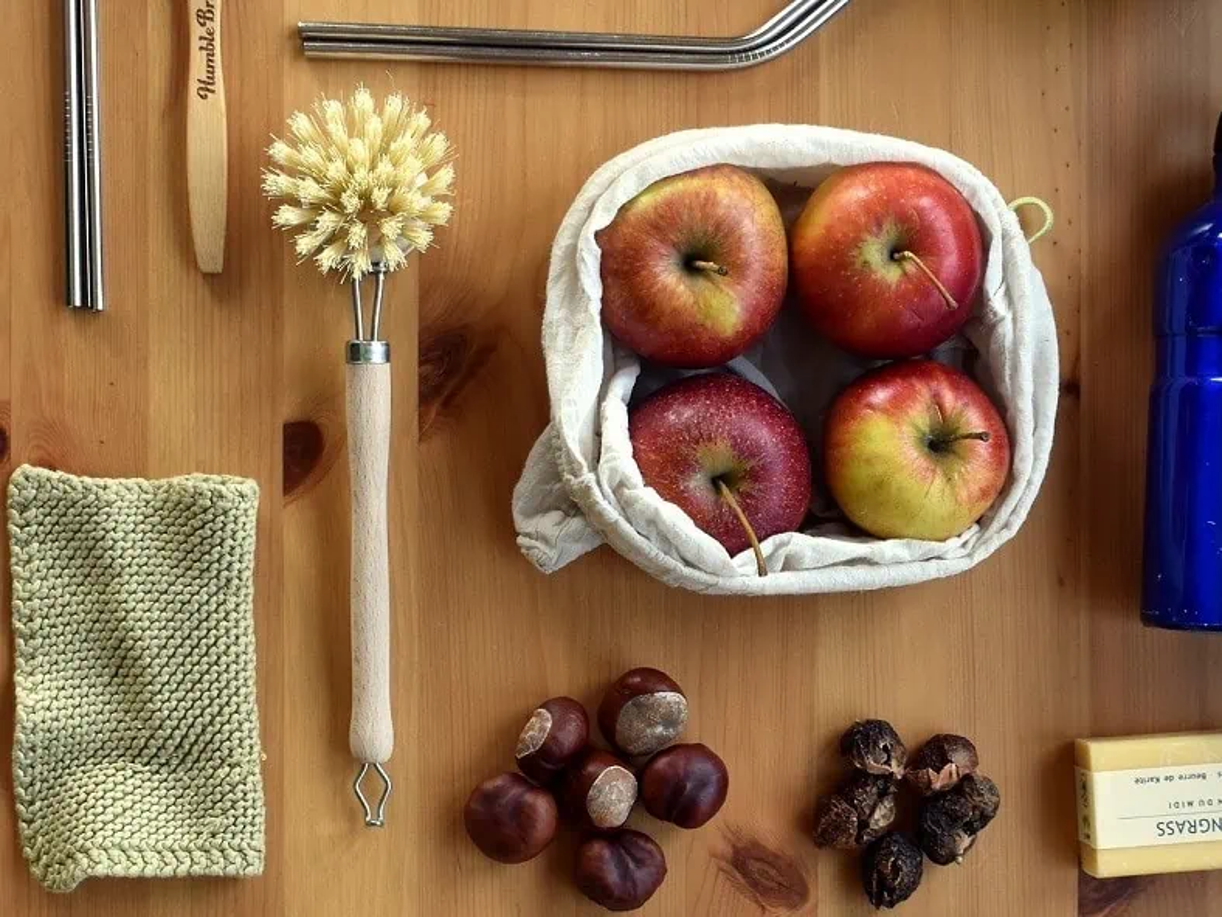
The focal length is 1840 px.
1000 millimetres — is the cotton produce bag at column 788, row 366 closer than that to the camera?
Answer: yes
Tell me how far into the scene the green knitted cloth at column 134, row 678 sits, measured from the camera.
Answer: 65.5 centimetres
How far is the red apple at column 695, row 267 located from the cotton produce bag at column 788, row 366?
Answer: 7.2 centimetres
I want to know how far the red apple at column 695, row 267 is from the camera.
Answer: 62.0 centimetres
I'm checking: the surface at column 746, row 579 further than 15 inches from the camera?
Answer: yes
